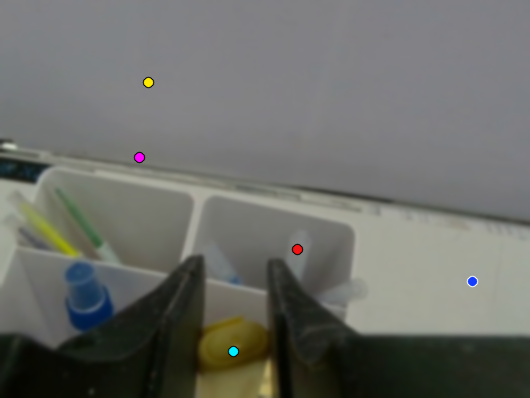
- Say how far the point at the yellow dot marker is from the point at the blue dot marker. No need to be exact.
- Approximately 15 in
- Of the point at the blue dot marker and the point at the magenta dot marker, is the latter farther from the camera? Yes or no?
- Yes
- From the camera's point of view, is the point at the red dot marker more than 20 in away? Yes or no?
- No
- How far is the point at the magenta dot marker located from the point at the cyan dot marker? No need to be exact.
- Approximately 16 in
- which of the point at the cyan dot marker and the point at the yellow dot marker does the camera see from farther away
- The point at the yellow dot marker
